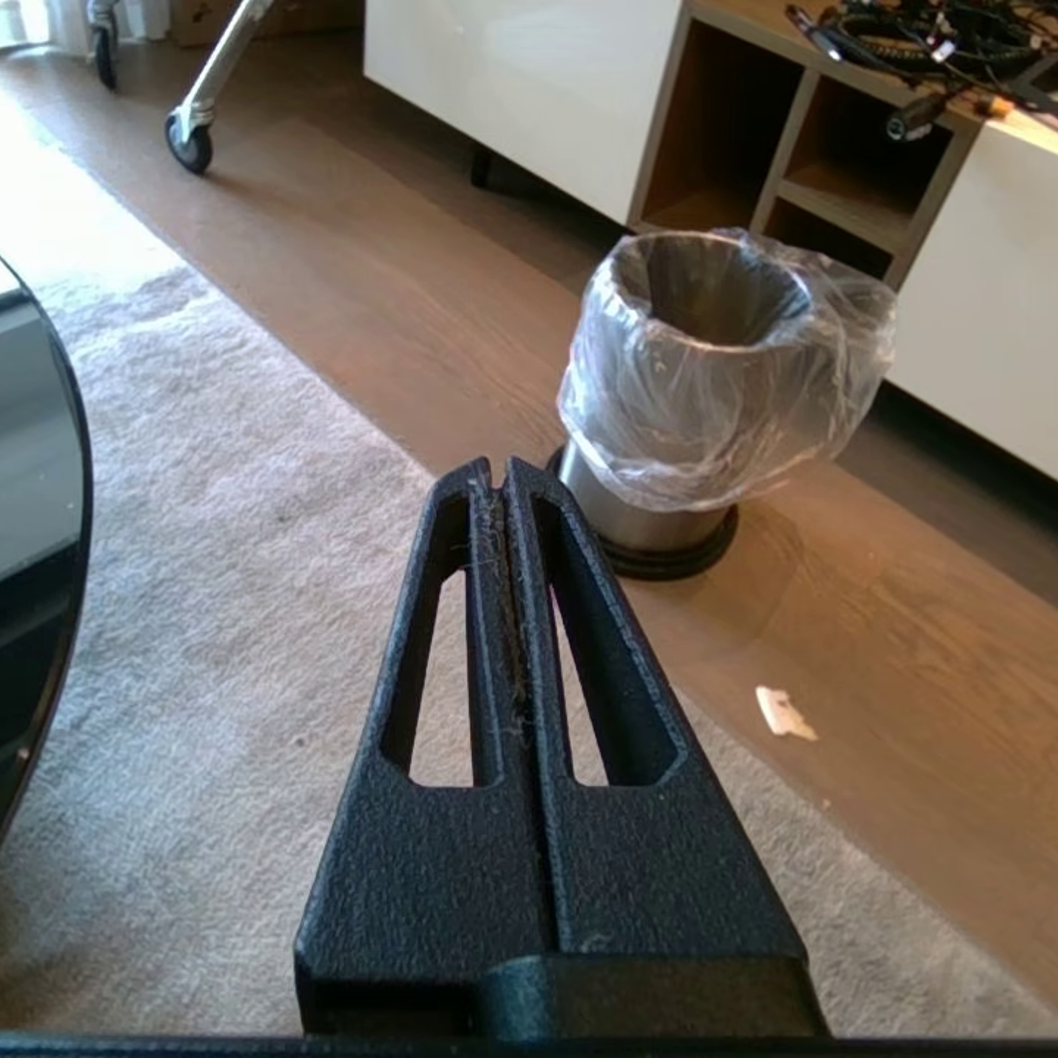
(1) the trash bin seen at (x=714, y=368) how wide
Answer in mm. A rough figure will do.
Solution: 265 millimeters
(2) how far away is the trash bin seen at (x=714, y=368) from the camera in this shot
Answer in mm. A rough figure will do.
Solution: 842 millimeters
